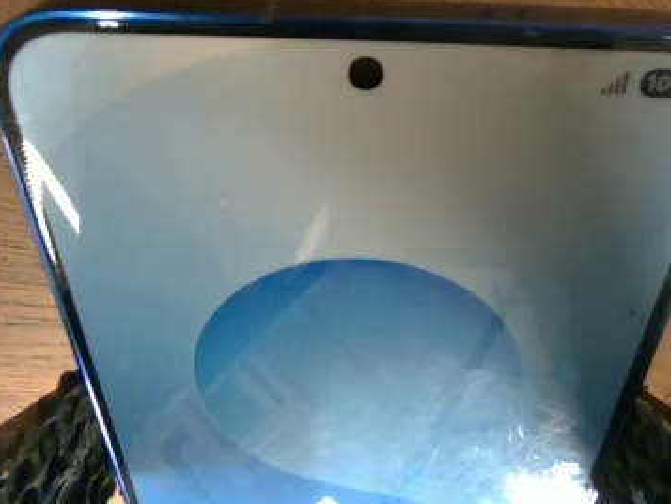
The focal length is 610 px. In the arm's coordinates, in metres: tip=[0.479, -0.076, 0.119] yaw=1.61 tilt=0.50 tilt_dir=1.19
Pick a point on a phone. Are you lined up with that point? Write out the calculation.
Phone: at (373, 196)
Going straight down, the gripper lands at: (365, 412)
Gap right in the picture ≈ 0.000 m
Gap up in the picture ≈ 0.044 m
Picture right, in the arm's axes = (cos(yaw), sin(yaw)) = (cos(1.61), sin(1.61)) = (-0.039, 0.999)
Picture up, in the arm's axes = (-sin(yaw), cos(yaw)) = (-0.999, -0.039)
Move = gap right · picture right + gap up · picture up = 0.000 · (-0.039, 0.999) + 0.044 · (-0.999, -0.039) = (-0.044, -0.002) m
Goal = tip + move = (0.479, -0.076) + (-0.044, -0.002) = (0.435, -0.078) m
Length of the move = √((-0.044)² + (-0.002)²) = 0.044 m
Lined up (within 0.02 m)? 0.044 ≥ 0.02, so no
